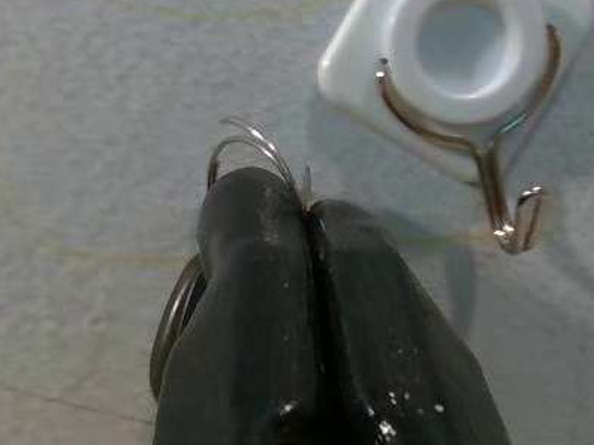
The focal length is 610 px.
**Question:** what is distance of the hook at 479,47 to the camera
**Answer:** I'd estimate 11.7 centimeters.

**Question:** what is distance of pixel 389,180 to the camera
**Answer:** I'd estimate 12.6 centimeters.

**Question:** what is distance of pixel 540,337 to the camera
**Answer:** I'd estimate 13.8 centimeters.

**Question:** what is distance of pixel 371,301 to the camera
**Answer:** I'd estimate 7.0 centimeters.

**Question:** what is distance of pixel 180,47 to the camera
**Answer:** I'd estimate 11.8 centimeters.

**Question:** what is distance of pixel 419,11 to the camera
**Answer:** I'd estimate 11.2 centimeters.

